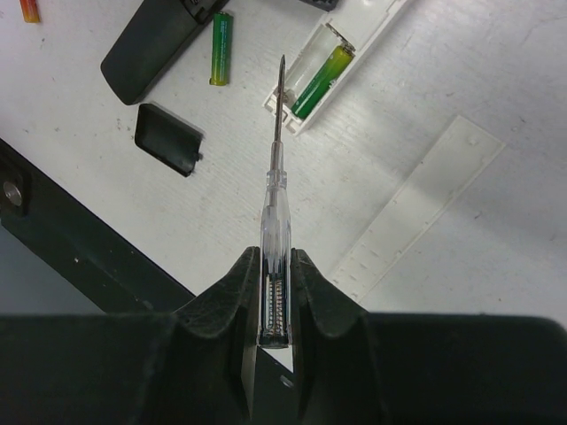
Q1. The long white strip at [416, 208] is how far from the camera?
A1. The depth is 21.4 centimetres.

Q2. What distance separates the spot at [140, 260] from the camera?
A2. Close to 36.1 centimetres.

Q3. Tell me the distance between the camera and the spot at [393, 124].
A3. 20.2 centimetres.

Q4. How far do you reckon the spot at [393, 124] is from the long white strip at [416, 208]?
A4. Close to 5.3 centimetres.

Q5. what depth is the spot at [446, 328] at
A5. 3.3 centimetres or so.

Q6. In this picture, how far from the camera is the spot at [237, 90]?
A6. Roughly 23.6 centimetres from the viewpoint.

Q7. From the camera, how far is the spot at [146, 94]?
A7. About 27.0 centimetres from the camera.

